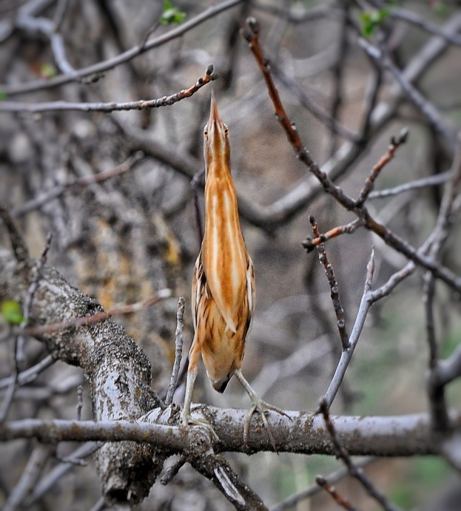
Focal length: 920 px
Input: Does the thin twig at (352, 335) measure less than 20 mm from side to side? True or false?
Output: True
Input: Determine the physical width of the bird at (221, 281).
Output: 52 mm
